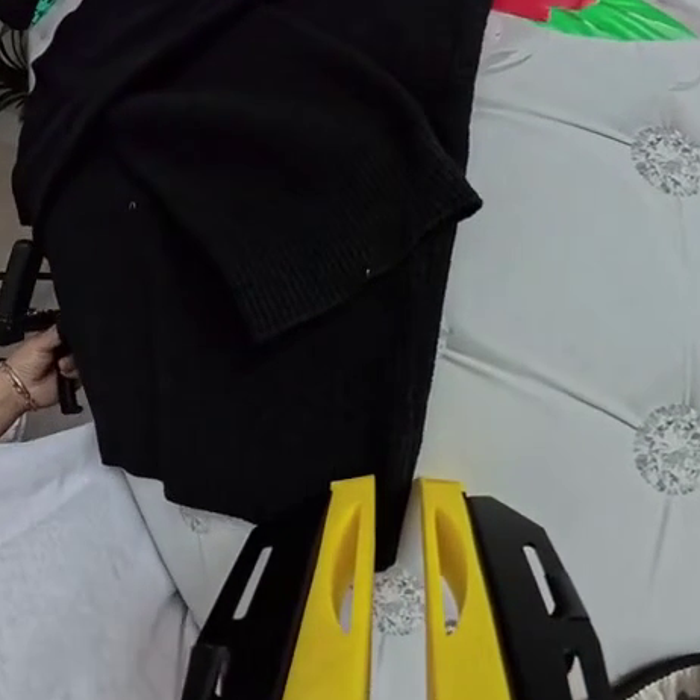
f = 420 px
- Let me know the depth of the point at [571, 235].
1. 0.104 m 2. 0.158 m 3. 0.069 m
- 2. 0.158 m
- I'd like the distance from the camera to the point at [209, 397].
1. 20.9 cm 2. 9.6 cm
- 1. 20.9 cm
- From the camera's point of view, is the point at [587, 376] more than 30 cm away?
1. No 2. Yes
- 1. No
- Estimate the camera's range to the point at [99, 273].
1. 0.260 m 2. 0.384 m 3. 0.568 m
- 1. 0.260 m
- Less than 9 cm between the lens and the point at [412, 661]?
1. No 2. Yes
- 1. No
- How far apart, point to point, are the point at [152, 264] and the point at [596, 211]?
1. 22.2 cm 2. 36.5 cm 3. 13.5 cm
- 1. 22.2 cm
